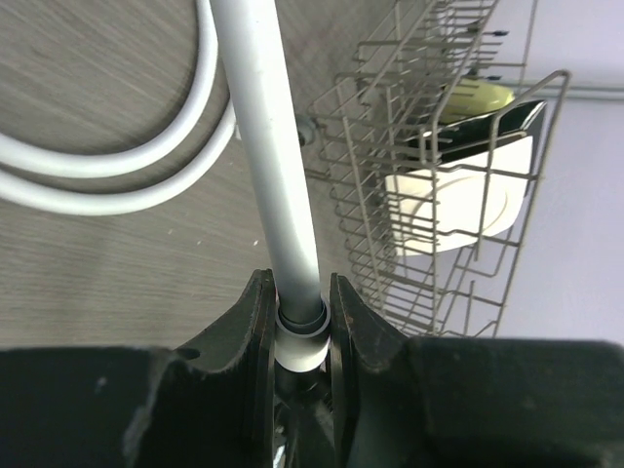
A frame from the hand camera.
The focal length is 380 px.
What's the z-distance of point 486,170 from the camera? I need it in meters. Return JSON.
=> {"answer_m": 0.311}
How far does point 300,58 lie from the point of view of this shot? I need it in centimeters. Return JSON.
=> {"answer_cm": 40.2}
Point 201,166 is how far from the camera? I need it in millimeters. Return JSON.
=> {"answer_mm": 307}
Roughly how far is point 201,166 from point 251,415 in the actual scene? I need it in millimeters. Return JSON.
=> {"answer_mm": 261}
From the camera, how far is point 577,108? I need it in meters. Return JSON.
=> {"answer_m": 0.805}
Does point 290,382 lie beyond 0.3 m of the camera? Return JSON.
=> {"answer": false}
